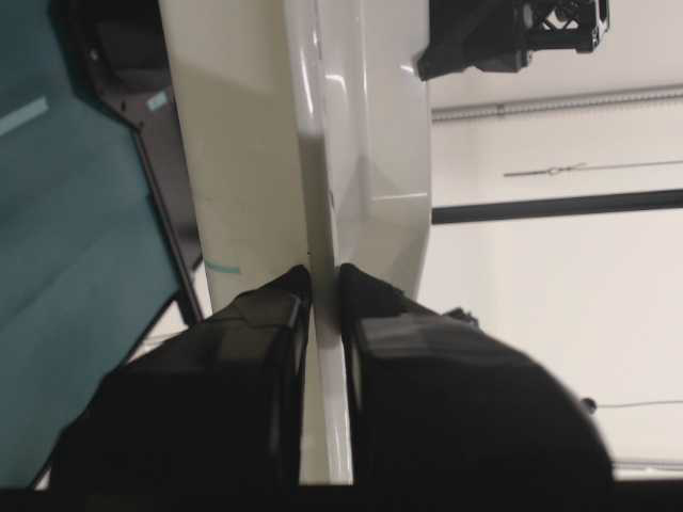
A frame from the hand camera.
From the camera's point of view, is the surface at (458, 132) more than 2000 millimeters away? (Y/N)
N.
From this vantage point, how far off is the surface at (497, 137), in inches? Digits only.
49.4
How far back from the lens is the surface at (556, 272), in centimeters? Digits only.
135.6
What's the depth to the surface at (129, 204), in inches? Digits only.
30.0
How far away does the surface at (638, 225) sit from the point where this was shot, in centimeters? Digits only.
128.7
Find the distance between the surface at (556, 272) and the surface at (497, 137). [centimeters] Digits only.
30.8
